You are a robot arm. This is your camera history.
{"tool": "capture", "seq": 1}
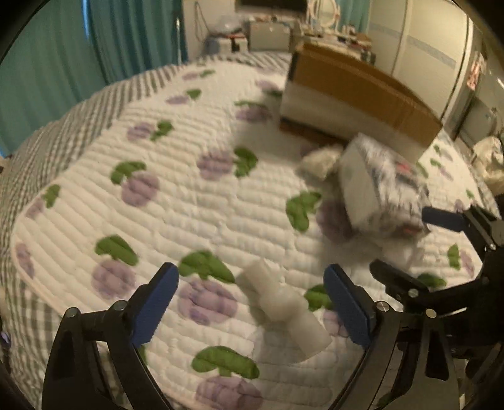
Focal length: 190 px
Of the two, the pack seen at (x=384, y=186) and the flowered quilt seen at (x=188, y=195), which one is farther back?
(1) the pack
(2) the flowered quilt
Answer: 2
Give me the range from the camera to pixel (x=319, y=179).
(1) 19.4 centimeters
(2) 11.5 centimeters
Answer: 1
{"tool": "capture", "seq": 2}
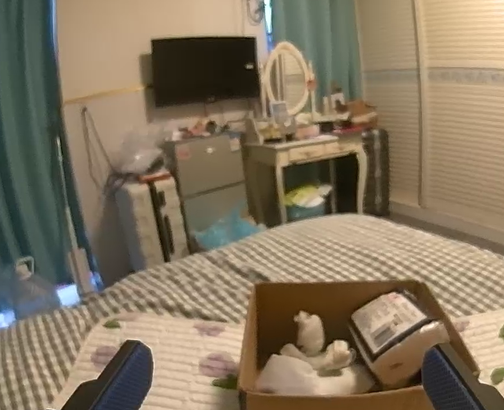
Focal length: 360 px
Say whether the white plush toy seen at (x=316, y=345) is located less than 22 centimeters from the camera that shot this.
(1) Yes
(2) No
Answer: 2
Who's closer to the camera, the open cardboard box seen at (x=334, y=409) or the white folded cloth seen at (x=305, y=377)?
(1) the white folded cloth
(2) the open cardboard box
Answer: 2
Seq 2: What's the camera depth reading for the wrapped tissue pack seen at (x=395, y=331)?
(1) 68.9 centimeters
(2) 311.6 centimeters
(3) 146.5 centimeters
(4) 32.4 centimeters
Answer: 4
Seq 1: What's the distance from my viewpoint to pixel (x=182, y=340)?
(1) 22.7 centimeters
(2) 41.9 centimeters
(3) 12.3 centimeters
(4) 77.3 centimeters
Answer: 3
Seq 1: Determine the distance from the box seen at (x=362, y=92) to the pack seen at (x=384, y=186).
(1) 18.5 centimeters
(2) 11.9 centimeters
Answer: 2
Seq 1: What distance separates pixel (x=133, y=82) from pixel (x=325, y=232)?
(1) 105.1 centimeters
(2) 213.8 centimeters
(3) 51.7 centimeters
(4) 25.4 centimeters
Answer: 3
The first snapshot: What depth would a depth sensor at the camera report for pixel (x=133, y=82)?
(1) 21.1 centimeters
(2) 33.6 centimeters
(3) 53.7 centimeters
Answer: 2
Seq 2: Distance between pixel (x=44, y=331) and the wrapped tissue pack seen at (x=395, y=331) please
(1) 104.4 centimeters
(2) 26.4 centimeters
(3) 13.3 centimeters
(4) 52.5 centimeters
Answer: 4
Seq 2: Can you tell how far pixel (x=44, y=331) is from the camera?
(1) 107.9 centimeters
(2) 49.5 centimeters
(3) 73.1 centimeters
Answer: 2
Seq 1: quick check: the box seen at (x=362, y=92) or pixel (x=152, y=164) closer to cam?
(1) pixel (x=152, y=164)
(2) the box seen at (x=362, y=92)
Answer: 2
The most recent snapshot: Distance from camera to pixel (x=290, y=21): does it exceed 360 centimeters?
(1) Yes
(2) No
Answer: 2
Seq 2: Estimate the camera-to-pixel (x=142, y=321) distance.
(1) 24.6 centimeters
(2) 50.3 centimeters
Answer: 2
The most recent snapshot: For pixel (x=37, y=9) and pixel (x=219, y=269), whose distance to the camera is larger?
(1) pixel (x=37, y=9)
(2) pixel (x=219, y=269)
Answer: 1
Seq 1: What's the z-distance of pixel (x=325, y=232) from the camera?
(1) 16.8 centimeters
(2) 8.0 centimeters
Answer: 1
